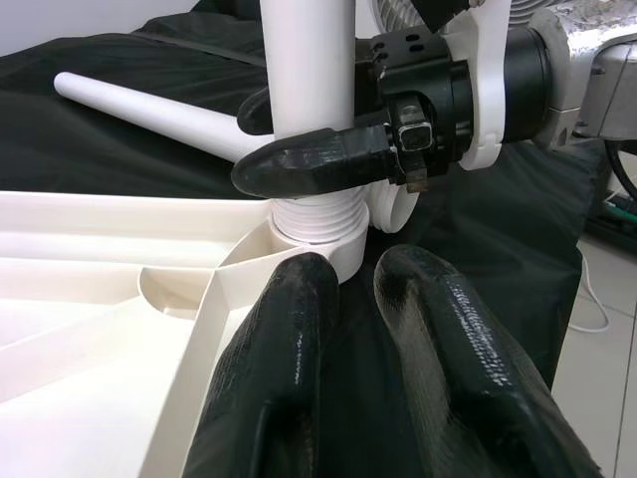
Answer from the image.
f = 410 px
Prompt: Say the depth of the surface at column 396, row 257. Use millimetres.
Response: Depth: 93 millimetres.

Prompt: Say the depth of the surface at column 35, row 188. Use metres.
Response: The camera is 0.296 metres from the surface at column 35, row 188.

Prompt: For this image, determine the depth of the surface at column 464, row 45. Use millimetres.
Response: It's about 146 millimetres away.

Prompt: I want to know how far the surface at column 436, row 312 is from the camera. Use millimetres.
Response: It's 68 millimetres away.

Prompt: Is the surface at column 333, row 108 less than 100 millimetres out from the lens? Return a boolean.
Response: False

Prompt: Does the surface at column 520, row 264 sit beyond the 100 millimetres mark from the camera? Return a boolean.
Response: True

